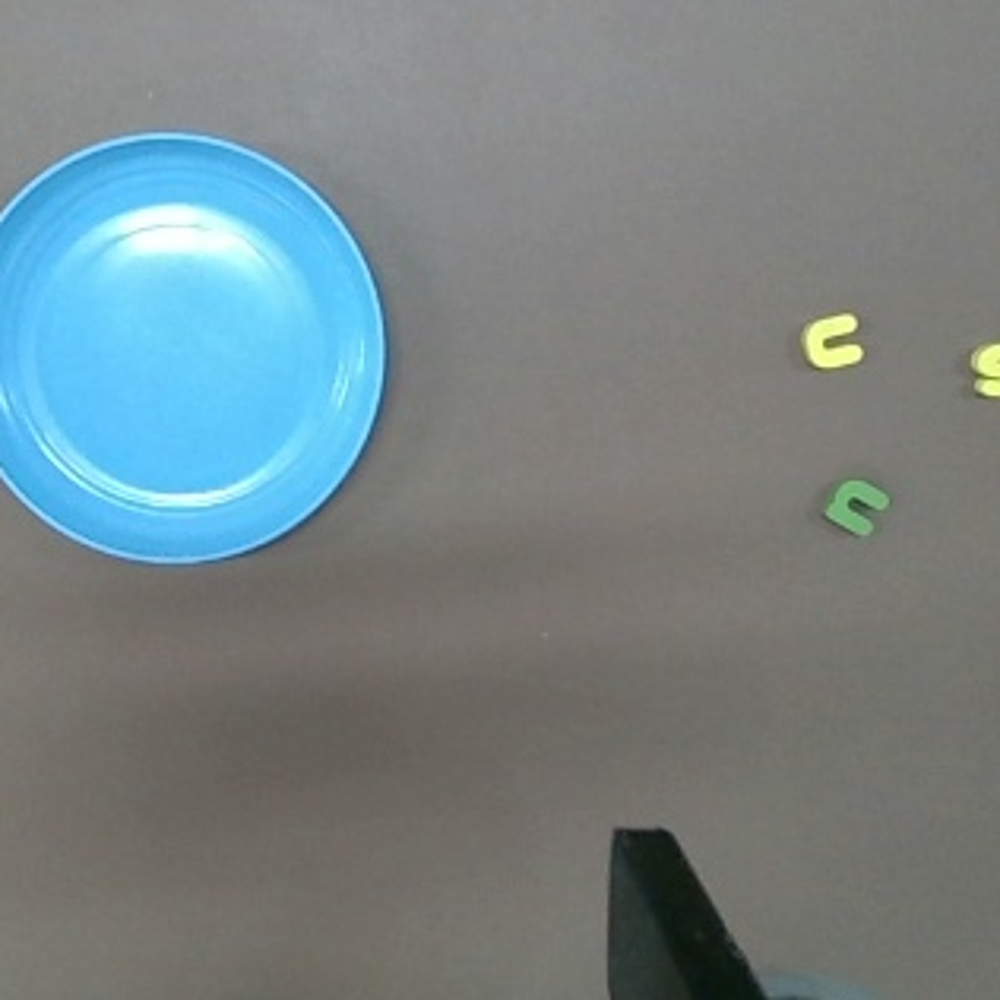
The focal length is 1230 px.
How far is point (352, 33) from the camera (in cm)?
56.6
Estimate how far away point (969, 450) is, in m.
0.58
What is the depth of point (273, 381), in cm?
57.9
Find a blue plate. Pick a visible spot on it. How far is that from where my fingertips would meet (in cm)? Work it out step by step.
Where the fingertips would meet: pixel (252, 857), depth ≈ 16.4 cm
Blue plate: pixel (169, 330), depth ≈ 57.9 cm
Forward = object depth − fingertip depth = 57.9 − 16.4 = 41.5 cm
Right of the fingertips ≈ -6.5 cm
Down from the fingertips ≈ -9.2 cm
Straight-line distance = √(forward² + right² + down²) = √(41.5² + (-6.5)² + (-9.2)²) = 43.0 cm
